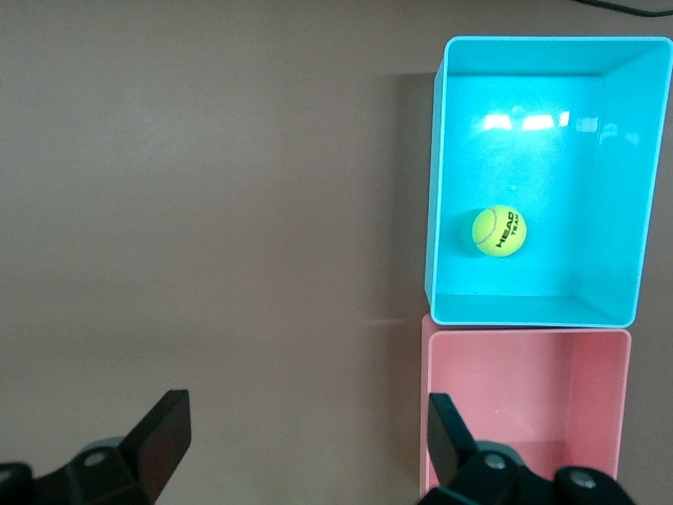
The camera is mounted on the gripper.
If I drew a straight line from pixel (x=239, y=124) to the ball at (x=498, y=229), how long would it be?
0.365 m.

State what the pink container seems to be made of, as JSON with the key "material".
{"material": "plastic"}

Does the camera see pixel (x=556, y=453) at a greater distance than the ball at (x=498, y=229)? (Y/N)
Y.

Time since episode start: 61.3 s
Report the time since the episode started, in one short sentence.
The time since the episode started is 61.3 s.

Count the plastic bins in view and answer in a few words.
Two bins

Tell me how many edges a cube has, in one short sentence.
A cube has 12 edges.

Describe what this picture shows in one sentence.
A yellow-green tennis ball sits in a bright blue bin next to an empty pink bin on a plain greyish-brown surface, with two black gripper fingers at the bottom edge.

